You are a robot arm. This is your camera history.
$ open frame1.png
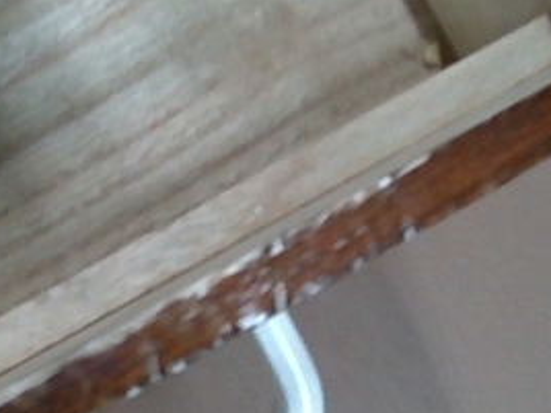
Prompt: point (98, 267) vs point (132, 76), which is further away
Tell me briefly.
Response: It's point (132, 76).

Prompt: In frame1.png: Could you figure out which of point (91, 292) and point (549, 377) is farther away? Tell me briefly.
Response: Point (549, 377) is the more distant one.

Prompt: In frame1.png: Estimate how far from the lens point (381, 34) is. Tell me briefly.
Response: That's 22.7 centimeters.

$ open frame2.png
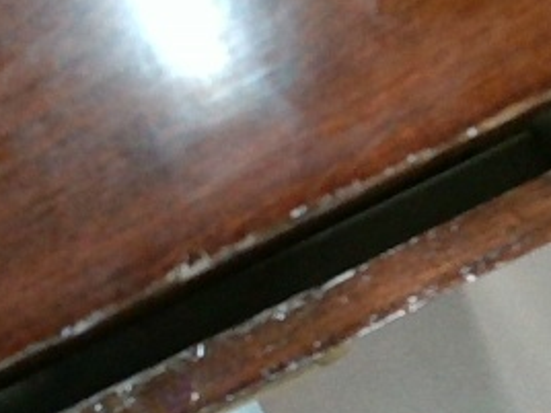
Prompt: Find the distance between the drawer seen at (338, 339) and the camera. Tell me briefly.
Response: It's 11.3 centimeters away.

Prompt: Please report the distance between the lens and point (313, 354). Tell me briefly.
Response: Around 11.3 centimeters.

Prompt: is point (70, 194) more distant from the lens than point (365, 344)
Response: nope

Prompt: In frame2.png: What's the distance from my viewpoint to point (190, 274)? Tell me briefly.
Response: Depth: 10.4 centimeters.

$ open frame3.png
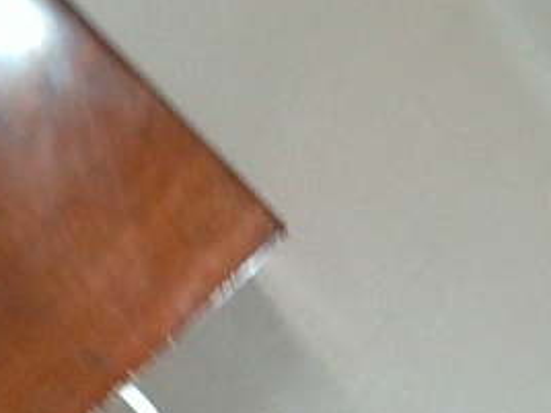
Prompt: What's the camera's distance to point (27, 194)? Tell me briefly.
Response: 28.9 centimeters, roughly.

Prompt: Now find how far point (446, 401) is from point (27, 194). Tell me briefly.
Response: About 34.1 centimeters, straight-line.

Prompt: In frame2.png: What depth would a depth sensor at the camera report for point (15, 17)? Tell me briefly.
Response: 10.8 centimeters, roughly.

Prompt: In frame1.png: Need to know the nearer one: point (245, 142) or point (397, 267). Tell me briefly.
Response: Point (245, 142).

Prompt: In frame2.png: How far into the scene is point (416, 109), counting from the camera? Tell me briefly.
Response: Maybe 10.7 centimeters.

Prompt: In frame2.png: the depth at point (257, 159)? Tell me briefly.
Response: 10.5 centimeters.

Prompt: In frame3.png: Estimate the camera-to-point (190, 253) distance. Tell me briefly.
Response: Looks like 29.8 centimeters.

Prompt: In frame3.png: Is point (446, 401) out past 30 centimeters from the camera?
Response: yep

